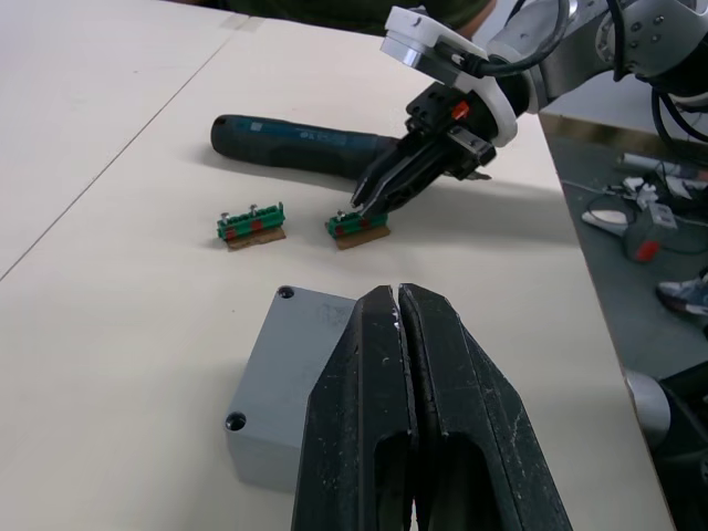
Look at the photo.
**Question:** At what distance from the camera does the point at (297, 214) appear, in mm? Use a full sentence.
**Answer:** The distance from the camera to the point at (297, 214) comes out to 324mm.

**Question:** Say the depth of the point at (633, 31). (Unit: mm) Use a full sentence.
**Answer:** The distance between the lens and the point at (633, 31) is 279mm.

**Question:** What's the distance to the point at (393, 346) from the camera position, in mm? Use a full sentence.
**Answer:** The camera sees the point at (393, 346) at a depth of 70mm.

